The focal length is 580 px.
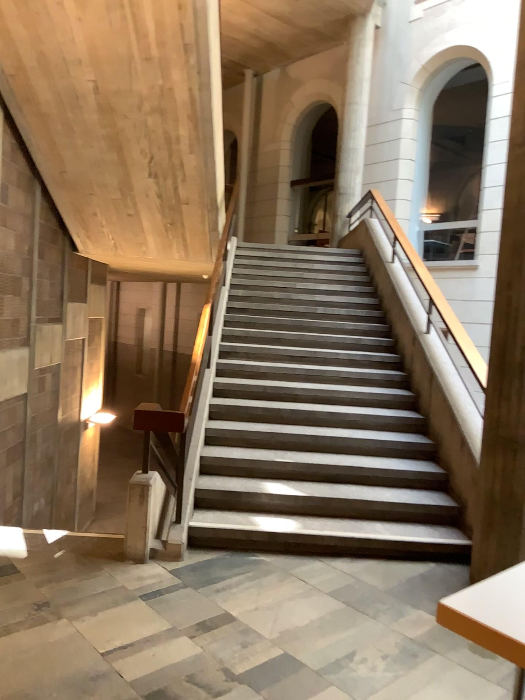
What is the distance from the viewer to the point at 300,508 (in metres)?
4.22

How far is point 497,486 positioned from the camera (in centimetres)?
340

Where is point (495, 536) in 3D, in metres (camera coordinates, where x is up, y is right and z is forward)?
(-1.15, 1.39, 3.44)

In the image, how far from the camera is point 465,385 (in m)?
4.49

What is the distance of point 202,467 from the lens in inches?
173

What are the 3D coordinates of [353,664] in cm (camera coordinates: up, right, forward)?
(-148, 42, 265)

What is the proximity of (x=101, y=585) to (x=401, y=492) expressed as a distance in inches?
88.4

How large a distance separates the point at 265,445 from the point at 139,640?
2.10m

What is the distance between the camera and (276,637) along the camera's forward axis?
9.34 feet

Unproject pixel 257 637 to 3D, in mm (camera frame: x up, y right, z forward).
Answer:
(-1446, -22, 2830)

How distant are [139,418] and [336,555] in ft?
5.30

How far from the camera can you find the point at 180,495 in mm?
4059

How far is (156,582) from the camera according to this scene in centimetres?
331

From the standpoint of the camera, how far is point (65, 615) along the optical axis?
2.90 meters

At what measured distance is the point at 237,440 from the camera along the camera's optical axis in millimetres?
4680

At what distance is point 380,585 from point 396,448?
4.70ft

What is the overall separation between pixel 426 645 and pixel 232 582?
113 centimetres
